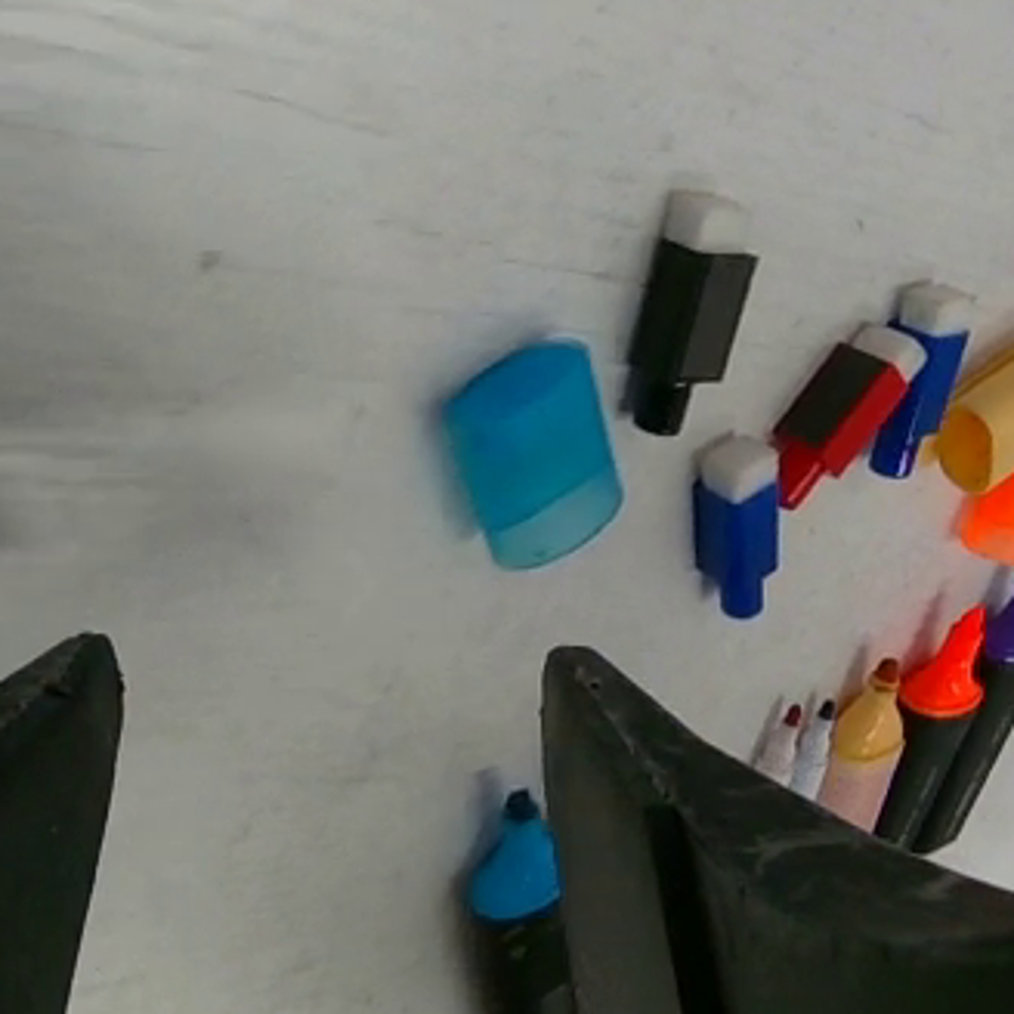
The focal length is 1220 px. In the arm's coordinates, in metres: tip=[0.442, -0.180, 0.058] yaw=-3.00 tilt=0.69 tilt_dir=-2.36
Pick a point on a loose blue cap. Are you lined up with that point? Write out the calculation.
Loose blue cap: pixel (533, 449)
Going straight down, the gripper lands at: (180, 534)
Error right in the image ≈ 0.054 m
Error up in the image ≈ 0.006 m
Image right, in the arm's axes = (cos(yaw), sin(yaw)) = (cos(-3.00), sin(-3.00)) = (-0.990, -0.141)
Image up, in the arm's axes = (-sin(yaw), cos(yaw)) = (0.141, -0.990)
Move = error right × image right + error up × image up = 0.054 × (-0.990, -0.141) + 0.006 × (0.141, -0.990) = (-0.053, -0.014) m
New position = tip + move = (0.442, -0.180) + (-0.053, -0.014) = (0.389, -0.194) m
Distance to move = √((-0.053)² + (-0.014)²) = 0.055 m
Lined up (within 0.02 m)? 0.055 ≥ 0.02, so no
